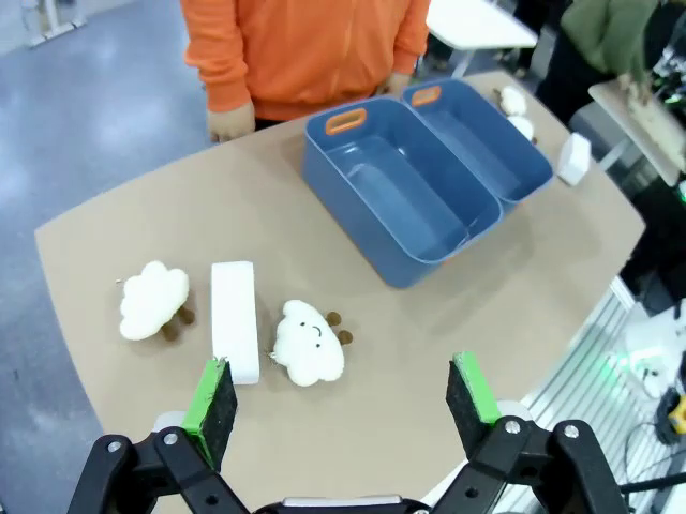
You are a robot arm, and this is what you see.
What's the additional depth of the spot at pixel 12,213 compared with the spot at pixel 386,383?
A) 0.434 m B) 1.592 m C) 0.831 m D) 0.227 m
C)
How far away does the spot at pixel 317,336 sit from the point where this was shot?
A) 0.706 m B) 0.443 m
B)
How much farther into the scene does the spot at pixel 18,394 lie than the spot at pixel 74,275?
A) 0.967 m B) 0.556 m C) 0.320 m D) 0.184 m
B)
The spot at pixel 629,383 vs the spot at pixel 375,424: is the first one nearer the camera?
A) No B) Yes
A)
